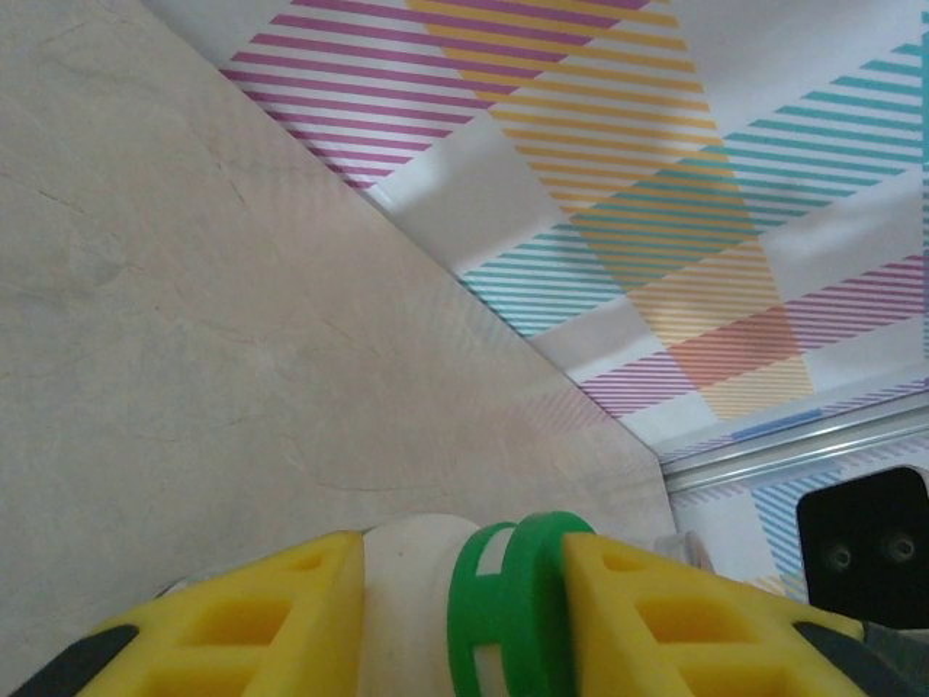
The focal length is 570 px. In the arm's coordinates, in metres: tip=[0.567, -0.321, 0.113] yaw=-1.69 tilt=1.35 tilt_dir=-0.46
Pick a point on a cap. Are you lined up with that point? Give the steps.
Cap: pixel (527, 588)
Going straight down, the gripper lands at: (461, 566)
Offset right in the picture ≈ -0.001 m
Offset up in the picture ≈ -0.006 m
Picture right, in the arm's axes = (cos(yaw), sin(yaw)) = (cos(-1.69), sin(-1.69)) = (-0.119, -0.993)
Picture up, in the arm's axes = (-sin(yaw), cos(yaw)) = (0.993, -0.119)
Move = offset right · picture right + offset up · picture up = -0.001 · (-0.119, -0.993) + (-0.006) · (0.993, -0.119) = (-0.006, 0.002) m
New position = tip + move = (0.567, -0.321) + (-0.006, 0.002) = (0.561, -0.319) m
Distance to move = √((-0.006)² + 0.002²) = 0.006 m
Lined up (within 0.02 m)? 0.006 < 0.02, so yes
